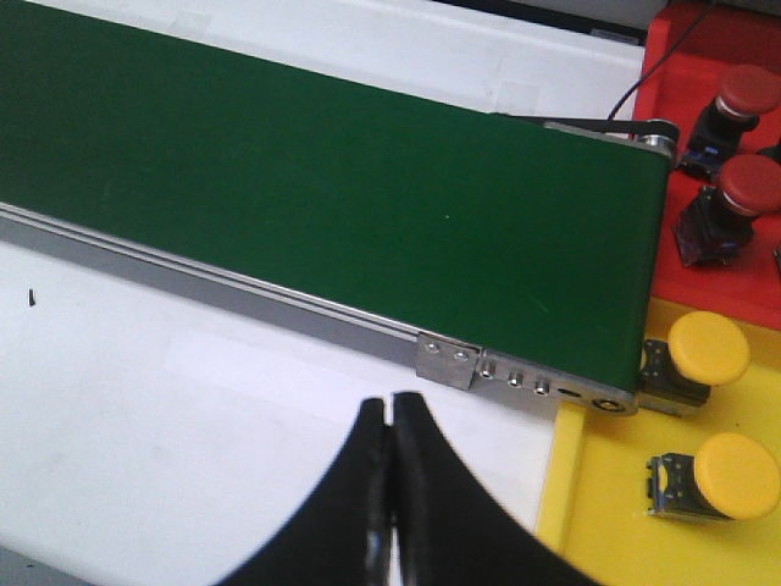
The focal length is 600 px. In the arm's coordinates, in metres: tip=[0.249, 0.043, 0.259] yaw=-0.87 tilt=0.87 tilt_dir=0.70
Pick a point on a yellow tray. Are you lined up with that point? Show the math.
Yellow tray: at (610, 513)
Where the gripper would land if it went straight down: (401, 556)
Gap right in the picture ≈ 0.117 m
Gap up in the picture ≈ 0.021 m
Picture right, in the arm's axes = (cos(yaw), sin(yaw)) = (cos(-0.87), sin(-0.87)) = (0.645, -0.764)
Picture up, in the arm's axes = (-sin(yaw), cos(yaw)) = (0.764, 0.645)
Move = gap right · picture right + gap up · picture up = 0.117 · (0.645, -0.764) + 0.021 · (0.764, 0.645) = (0.092, -0.076) m
Goal = tip + move = (0.249, 0.043) + (0.092, -0.076) = (0.341, -0.033) m
Distance to move = √(0.092² + (-0.076)²) = 0.119 m
Lined up (within 0.02 m)? 0.119 ≥ 0.02, so no
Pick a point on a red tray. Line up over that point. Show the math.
Red tray: at (720, 276)
Where the gripper would land if it went straight down: (401, 556)
Gap right in the picture ≈ 0.211 m
Gap up in the picture ≈ 0.163 m
Picture right, in the arm's axes = (cos(yaw), sin(yaw)) = (cos(-0.87), sin(-0.87)) = (0.645, -0.764)
Picture up, in the arm's axes = (-sin(yaw), cos(yaw)) = (0.764, 0.645)
Move = gap right · picture right + gap up · picture up = 0.211 · (0.645, -0.764) + 0.163 · (0.764, 0.645) = (0.261, -0.056) m
Goal = tip + move = (0.249, 0.043) + (0.261, -0.056) = (0.510, -0.013) m
Distance to move = √(0.261² + (-0.056)²) = 0.267 m
Lined up to begin with (within 0.02 m)? 0.267 ≥ 0.02, so no
